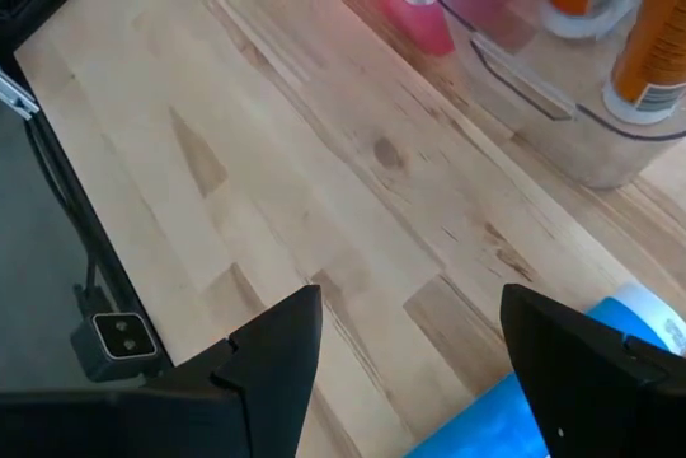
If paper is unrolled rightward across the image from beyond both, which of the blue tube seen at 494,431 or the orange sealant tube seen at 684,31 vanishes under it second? The orange sealant tube.
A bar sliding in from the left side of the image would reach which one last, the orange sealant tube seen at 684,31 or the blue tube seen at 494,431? The orange sealant tube.
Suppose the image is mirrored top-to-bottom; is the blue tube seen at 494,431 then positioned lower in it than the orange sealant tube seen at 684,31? No.
